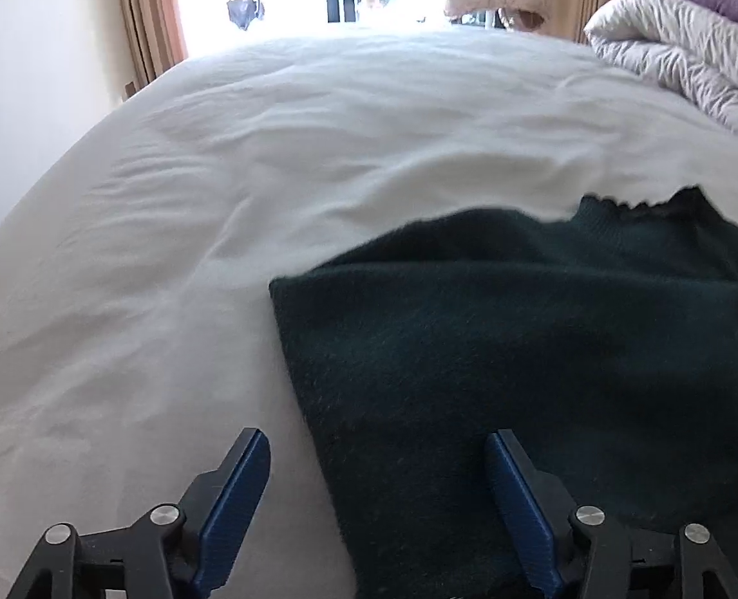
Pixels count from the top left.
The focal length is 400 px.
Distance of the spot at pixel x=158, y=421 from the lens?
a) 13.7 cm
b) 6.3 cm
a)

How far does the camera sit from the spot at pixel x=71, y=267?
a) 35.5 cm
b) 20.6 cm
b)

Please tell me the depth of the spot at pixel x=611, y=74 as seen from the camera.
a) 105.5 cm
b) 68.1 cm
b)

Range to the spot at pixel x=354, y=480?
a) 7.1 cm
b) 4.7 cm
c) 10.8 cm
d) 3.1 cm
c)

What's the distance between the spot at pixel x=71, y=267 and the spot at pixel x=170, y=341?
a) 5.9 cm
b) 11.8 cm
b)

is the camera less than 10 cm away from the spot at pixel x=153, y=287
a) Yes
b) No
b)

